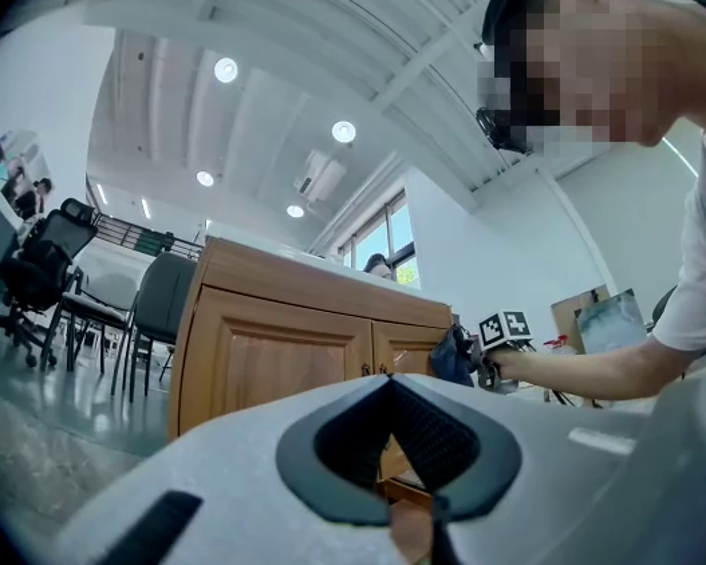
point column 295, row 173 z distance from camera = 5.644 m
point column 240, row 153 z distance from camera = 5.111 m
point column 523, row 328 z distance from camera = 0.294 m
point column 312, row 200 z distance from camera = 6.158 m
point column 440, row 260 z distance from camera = 3.032 m
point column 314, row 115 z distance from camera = 4.070 m
